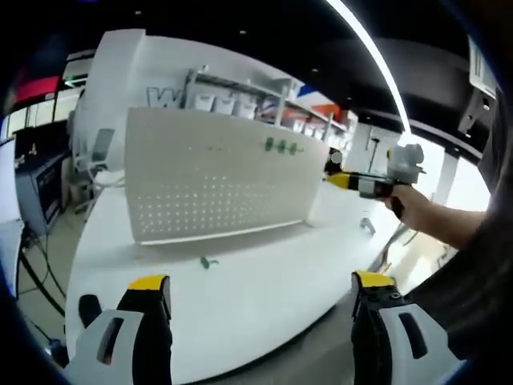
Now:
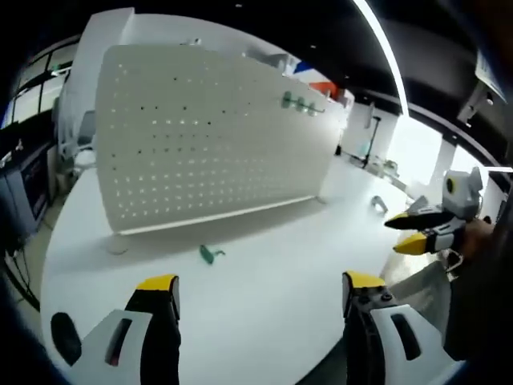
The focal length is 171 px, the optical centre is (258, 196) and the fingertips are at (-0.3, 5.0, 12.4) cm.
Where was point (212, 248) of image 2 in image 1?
[210, 258]
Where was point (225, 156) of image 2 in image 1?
[221, 191]
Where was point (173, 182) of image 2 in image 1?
[182, 209]
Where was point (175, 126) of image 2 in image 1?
[183, 169]
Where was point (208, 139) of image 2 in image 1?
[207, 179]
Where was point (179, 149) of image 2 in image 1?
[186, 186]
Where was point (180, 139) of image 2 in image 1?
[187, 179]
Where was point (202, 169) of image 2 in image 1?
[203, 201]
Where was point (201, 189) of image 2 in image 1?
[203, 215]
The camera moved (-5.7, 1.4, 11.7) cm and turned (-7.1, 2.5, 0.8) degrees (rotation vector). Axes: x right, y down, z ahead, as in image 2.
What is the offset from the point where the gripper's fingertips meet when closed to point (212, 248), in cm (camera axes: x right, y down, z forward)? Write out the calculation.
In image 1: (210, 258)
Lens distortion: too large to triangulate
Depth ≈ 32.8 cm
Right of the camera ≈ -9.4 cm
Down from the camera ≈ 10.6 cm
From the fingertips = (right, down, depth) - fingertips = (-9.4, 10.6, 32.8) - (-0.3, 5.0, 12.4) = (-9.1, 5.6, 20.4) cm
Between the fingers? no
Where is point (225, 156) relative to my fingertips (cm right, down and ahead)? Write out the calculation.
In image 1: (221, 191)
Lens distortion: too large to triangulate
Depth ≈ 34.6 cm
Right of the camera ≈ -6.9 cm
Down from the camera ≈ -8.4 cm
From the fingertips = (right, down, depth) - fingertips = (-6.9, -8.4, 34.6) - (-0.3, 5.0, 12.4) = (-6.6, -13.4, 22.2) cm
Between the fingers? no
